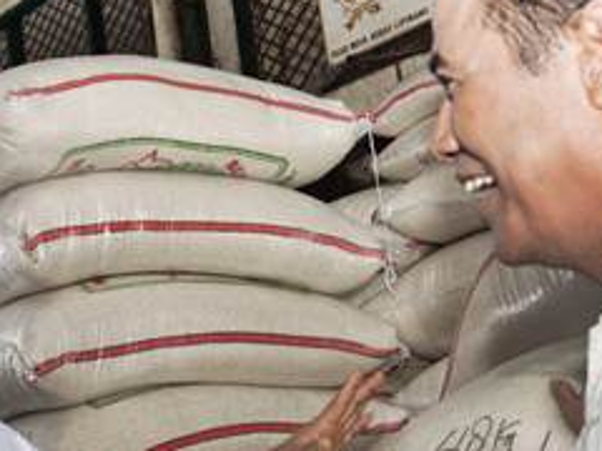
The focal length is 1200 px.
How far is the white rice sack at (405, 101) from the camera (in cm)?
301.3
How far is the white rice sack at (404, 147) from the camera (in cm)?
293.0
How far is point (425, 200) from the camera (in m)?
2.719
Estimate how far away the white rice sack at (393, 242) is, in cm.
294.7
